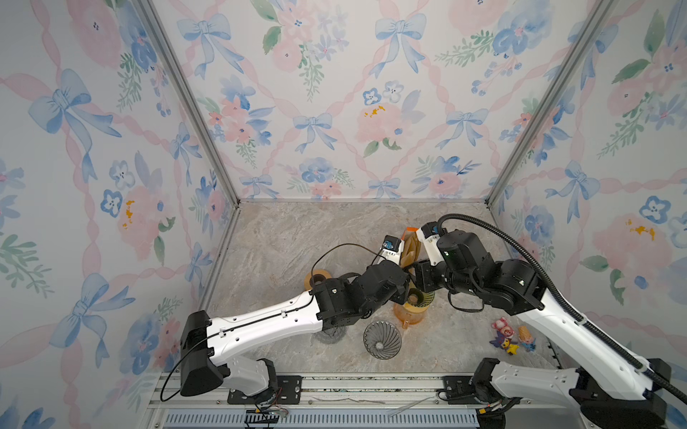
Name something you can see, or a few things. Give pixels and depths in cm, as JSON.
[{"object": "clear glass dripper", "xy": [383, 340], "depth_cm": 82.3}, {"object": "colourful toy figure", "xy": [503, 340], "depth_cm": 82.1}, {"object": "aluminium front rail", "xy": [318, 401], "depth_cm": 74.3}]
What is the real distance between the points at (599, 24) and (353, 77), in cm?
69.2
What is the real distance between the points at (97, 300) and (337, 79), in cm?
88.2
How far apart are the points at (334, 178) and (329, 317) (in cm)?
84.1
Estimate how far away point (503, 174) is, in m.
1.150
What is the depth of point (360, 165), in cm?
114.9
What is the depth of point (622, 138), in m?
0.679
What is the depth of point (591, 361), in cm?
40.5
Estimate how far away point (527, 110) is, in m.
0.961
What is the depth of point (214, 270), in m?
1.051
